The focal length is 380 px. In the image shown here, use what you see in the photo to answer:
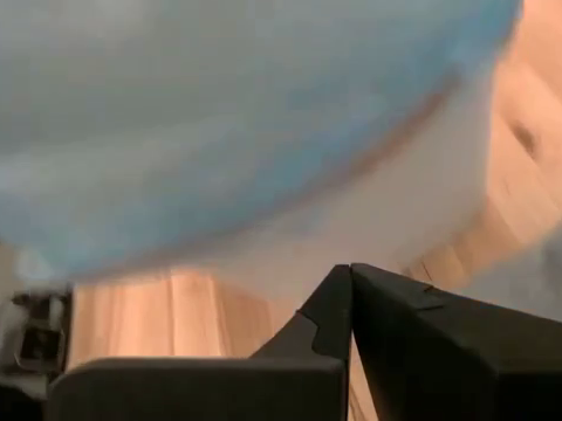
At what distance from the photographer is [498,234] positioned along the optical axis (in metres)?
0.28

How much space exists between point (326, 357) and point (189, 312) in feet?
1.12

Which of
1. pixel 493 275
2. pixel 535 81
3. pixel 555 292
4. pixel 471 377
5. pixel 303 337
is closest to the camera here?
pixel 471 377

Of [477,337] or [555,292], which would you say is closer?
[477,337]

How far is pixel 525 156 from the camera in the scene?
293 millimetres

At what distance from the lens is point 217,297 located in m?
0.37

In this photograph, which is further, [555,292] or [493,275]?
[493,275]

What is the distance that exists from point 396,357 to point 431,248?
0.829 feet

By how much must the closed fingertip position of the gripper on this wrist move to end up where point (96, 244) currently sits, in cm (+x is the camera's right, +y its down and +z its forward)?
(-8.6, -0.7, 3.3)

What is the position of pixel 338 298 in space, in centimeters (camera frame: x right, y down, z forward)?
(1.3, 1.9, 8.0)

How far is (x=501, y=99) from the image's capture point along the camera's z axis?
0.33 metres

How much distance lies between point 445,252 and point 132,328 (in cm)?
31.6

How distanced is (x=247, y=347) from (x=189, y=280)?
0.342 ft

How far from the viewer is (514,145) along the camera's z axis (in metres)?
0.30

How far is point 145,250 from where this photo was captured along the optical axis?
5.73 inches

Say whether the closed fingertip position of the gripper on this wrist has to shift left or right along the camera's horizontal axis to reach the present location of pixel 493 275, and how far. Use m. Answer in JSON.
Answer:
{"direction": "right", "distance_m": 0.134}

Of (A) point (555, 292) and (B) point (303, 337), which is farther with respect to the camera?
(A) point (555, 292)

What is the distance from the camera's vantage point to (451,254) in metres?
0.28

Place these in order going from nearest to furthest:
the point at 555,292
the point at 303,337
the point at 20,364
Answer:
the point at 303,337 → the point at 555,292 → the point at 20,364

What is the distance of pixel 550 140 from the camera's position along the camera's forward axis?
0.29 metres

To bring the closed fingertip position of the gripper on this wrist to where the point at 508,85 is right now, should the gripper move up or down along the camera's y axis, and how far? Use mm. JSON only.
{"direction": "up", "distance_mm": 133}

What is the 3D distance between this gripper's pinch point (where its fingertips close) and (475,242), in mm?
217

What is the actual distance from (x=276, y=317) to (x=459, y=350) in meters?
0.29

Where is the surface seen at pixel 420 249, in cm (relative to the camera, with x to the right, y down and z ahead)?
(10.7, 3.0, 28.0)

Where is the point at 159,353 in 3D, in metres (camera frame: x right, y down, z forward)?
(-0.115, 0.137, 0.371)

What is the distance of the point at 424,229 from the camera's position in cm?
25.1
